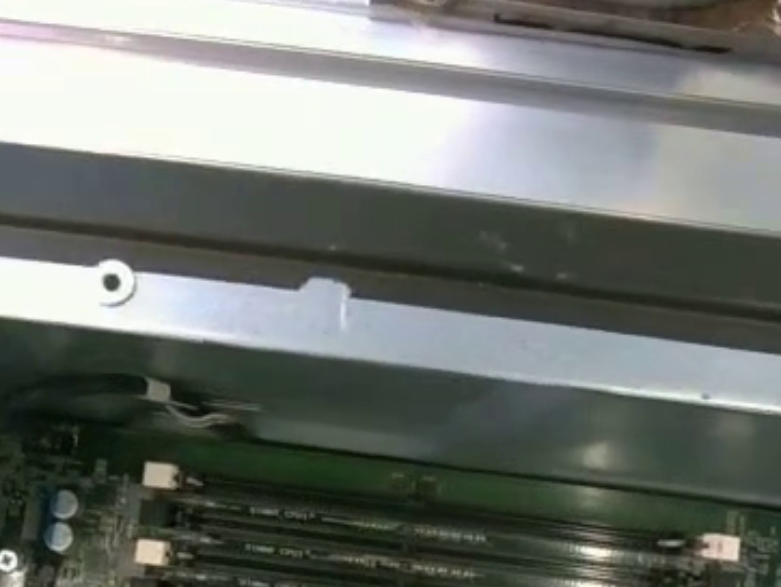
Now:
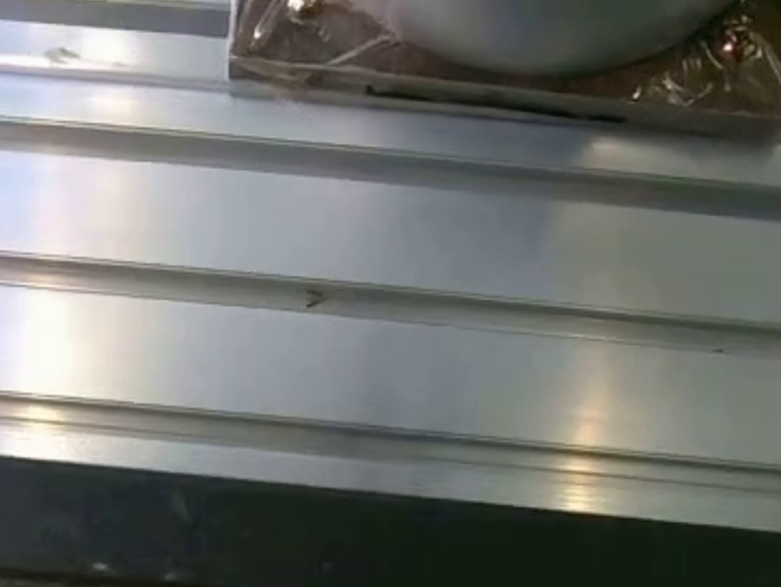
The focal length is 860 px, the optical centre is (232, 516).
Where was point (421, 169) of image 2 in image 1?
[540, 92]
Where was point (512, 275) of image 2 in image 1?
[618, 191]
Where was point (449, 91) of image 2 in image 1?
[570, 20]
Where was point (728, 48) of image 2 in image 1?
out of view
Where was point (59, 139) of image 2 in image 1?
[213, 54]
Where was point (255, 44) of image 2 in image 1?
out of view
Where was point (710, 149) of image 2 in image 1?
out of view
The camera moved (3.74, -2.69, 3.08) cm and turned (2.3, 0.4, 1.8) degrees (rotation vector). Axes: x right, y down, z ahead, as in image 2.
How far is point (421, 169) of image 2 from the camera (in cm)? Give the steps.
In image 1: (540, 92)
Lens distortion: small
Without the rotation = (540, 92) rotated by (-2.3, -0.4, -1.8) degrees = (515, 126)
Shift in x = 515 − 421 = 94 px
Pixels from centre = 515 − 232 = 283 px
Depth = (focal length × move right − pixels from centre × move ahead) / shift = (860 × 3.74 − 283 × 3.08) / 94 = (3216.4 − 871.64) / 94 = 2344.76 / 94 = 24.9 cm
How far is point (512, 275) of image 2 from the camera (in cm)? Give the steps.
In image 1: (618, 191)
Lens distortion: small
Without the rotation = (618, 191) rotated by (-2.3, -0.4, -1.8) degrees = (596, 219)
Shift in x = 596 − 512 = 84 px
Pixels from centre = 596 − 232 = 364 px
Depth = (focal length × move right − pixels from centre × move ahead) / shift = (860 × 3.74 − 364 × 3.08) / 84 = (3216.4 − 1121.12) / 84 = 2095.28 / 84 = 24.9 cm
